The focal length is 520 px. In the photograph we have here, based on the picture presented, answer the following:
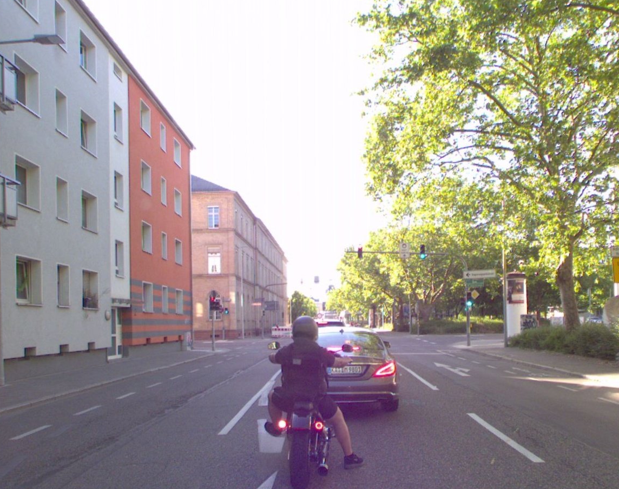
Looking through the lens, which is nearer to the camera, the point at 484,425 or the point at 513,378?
the point at 484,425

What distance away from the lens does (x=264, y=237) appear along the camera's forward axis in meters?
69.4

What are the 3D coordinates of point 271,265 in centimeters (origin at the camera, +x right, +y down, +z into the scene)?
(-541, 323, 7520)

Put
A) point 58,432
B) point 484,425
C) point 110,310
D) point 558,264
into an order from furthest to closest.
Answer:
point 558,264, point 110,310, point 58,432, point 484,425

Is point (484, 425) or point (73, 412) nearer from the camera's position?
point (484, 425)

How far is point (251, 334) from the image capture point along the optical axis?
186ft

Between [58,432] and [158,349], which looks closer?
[58,432]

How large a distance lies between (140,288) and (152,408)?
14.6 meters

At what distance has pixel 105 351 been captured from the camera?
19.8 meters

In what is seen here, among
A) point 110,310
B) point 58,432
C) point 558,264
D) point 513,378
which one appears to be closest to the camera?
point 58,432

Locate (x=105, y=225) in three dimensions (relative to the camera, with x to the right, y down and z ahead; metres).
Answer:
(-7.71, -0.62, 20.35)

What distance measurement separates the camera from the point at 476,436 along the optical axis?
21.4 feet

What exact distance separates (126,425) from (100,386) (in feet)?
20.8

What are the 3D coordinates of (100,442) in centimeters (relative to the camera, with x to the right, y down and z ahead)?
(-286, 268, 694)

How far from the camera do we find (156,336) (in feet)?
82.2

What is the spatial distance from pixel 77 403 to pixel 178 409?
8.75 ft

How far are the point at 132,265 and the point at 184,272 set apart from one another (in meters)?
8.07

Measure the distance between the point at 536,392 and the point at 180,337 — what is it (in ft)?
73.6

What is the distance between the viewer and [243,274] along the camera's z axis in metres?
54.5

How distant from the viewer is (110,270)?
67.1ft

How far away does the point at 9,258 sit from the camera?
46.8 feet

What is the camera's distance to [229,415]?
8490mm

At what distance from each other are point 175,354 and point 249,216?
33.8 m
